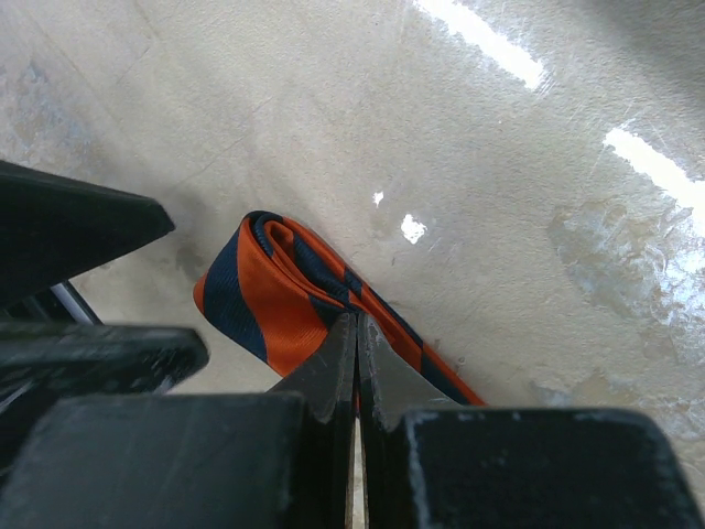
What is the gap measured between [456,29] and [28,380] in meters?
0.145

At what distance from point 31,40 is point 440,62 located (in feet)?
0.710

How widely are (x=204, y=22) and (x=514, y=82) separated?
0.411 ft

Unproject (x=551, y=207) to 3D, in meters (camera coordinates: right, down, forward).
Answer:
(0.057, -0.019, 0.130)

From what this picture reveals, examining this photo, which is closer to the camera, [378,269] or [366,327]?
[366,327]

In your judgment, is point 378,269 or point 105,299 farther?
point 105,299

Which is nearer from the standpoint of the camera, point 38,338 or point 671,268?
point 38,338

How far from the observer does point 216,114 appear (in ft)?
0.580

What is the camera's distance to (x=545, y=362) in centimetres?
13.7

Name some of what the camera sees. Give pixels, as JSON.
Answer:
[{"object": "tie", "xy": [277, 291]}]

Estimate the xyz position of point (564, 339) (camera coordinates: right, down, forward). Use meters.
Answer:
(0.063, 0.021, 0.134)

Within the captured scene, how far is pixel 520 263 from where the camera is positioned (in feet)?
0.445

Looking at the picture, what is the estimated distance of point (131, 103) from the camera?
0.196 metres

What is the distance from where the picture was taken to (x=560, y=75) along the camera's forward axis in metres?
0.123

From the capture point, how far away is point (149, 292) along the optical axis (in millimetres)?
210

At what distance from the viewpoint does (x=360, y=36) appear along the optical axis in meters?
0.146

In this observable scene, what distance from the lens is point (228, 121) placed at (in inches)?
6.88
